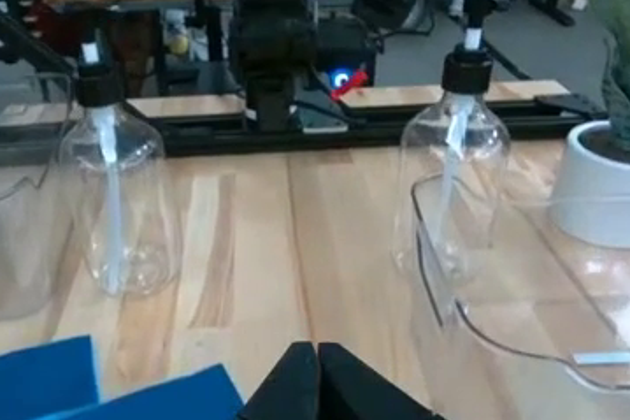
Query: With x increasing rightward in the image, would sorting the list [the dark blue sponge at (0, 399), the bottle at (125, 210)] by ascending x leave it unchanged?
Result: Yes
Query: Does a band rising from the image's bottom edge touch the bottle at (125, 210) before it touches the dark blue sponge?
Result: No
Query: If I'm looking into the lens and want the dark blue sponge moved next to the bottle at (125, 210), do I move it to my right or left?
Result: Left
